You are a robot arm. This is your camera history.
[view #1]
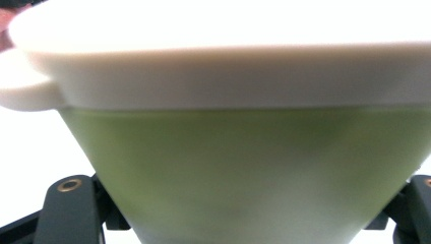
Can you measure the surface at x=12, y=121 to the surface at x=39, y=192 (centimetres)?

Approximately 10.3 centimeters.

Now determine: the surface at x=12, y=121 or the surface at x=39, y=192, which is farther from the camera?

The surface at x=12, y=121, by depth.

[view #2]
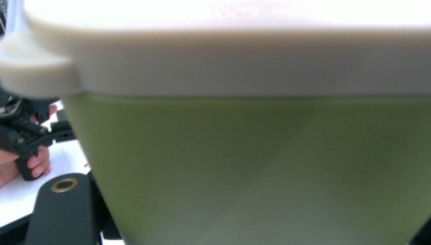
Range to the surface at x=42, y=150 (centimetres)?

That's 34.7 centimeters.

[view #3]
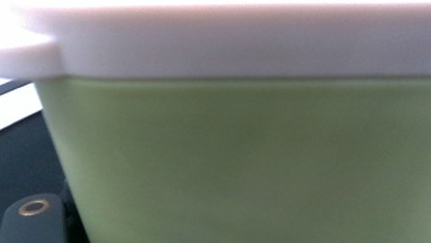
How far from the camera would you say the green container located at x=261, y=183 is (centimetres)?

It's roughly 5.3 centimeters from the lens.

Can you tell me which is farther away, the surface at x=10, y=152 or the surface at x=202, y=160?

It's the surface at x=10, y=152.

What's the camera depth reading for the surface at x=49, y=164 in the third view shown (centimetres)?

It's 19.8 centimeters away.

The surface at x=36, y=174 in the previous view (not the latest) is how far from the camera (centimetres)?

I'd estimate 35.4 centimeters.

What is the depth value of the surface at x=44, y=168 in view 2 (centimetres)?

Somewhere near 36.3 centimeters.

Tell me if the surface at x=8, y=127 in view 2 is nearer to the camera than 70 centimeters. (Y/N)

Y

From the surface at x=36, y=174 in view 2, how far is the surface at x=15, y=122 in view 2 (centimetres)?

9.2 centimeters

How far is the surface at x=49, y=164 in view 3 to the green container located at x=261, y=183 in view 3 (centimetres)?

Roughly 18.8 centimeters in a straight line.

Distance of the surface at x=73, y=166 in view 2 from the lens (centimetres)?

Roughly 39.0 centimeters.

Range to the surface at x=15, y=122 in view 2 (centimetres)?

Its depth is about 29.4 centimeters.

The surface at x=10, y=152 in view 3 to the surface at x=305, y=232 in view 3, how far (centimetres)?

It comes to 21.6 centimeters.

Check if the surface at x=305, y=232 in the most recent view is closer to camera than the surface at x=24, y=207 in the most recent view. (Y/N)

Y

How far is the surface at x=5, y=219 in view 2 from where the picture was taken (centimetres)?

It's roughly 31.3 centimeters from the lens.

